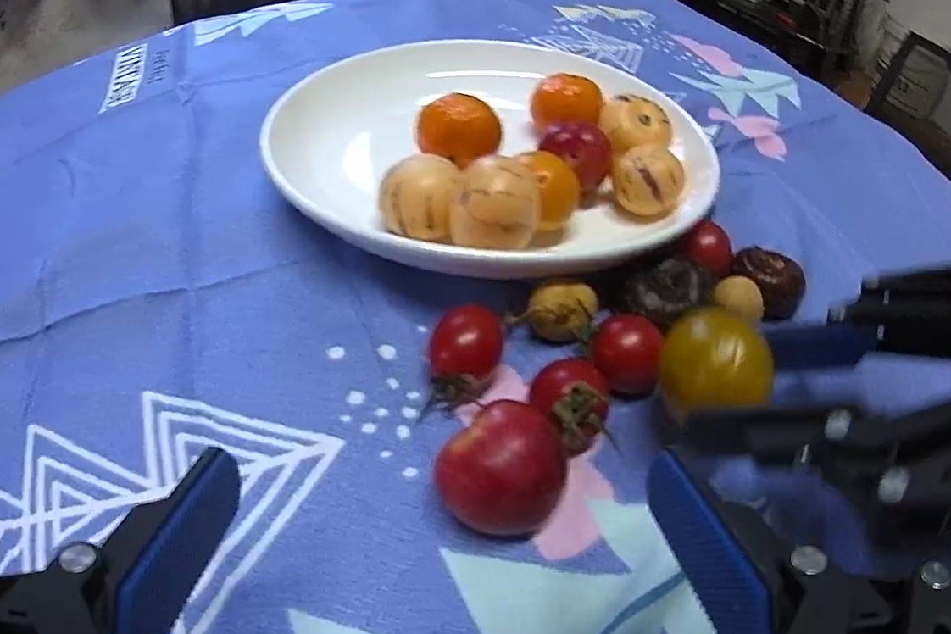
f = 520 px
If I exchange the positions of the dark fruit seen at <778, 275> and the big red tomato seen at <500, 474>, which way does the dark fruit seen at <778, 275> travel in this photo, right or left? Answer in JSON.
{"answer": "left"}
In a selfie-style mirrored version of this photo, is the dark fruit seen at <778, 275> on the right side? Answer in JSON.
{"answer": "no"}
